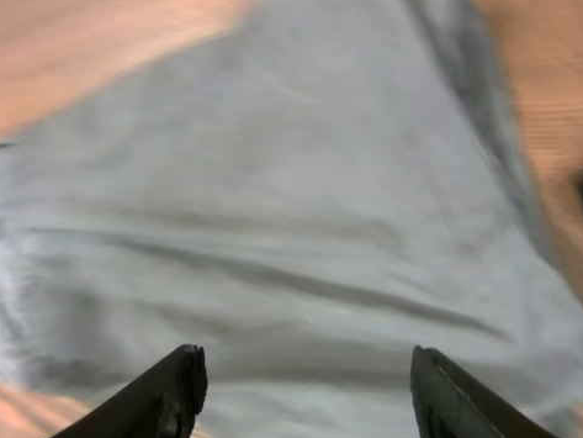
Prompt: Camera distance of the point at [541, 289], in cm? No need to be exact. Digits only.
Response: 20

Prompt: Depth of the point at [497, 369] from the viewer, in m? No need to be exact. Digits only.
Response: 0.21

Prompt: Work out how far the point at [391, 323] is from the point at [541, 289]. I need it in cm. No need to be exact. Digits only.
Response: 8

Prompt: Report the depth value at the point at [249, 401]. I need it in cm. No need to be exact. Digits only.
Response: 29

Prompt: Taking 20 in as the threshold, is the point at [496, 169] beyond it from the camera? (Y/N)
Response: N

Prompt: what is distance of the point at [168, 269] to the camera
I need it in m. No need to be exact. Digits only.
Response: 0.32

